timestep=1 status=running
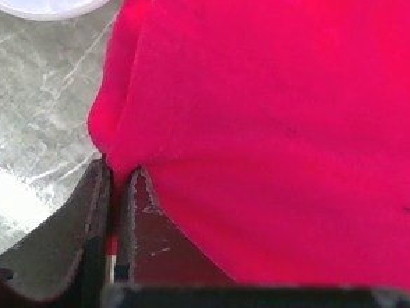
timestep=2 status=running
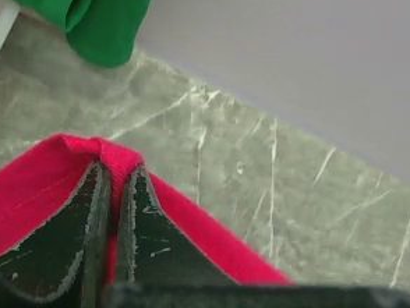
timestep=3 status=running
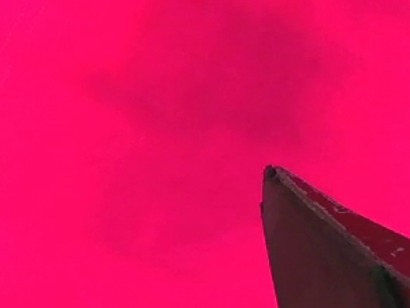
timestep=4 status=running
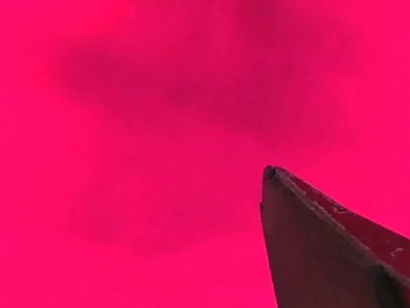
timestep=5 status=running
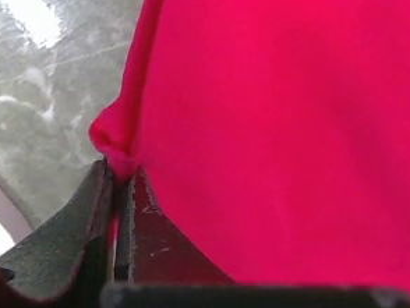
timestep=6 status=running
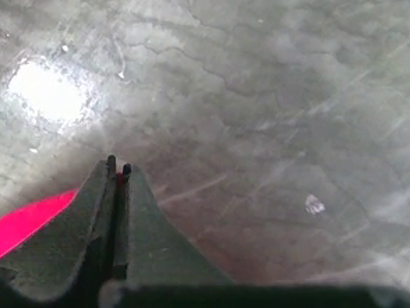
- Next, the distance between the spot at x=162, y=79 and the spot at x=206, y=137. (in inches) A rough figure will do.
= 1
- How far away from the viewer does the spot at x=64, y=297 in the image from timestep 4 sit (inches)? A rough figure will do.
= 10
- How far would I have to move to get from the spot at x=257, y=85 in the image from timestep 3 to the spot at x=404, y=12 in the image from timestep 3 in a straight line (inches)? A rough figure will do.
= 3
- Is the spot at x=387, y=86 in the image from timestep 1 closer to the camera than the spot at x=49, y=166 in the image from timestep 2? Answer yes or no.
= No
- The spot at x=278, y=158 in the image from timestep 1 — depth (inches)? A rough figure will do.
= 10
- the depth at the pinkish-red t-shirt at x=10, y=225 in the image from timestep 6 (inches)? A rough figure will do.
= 8
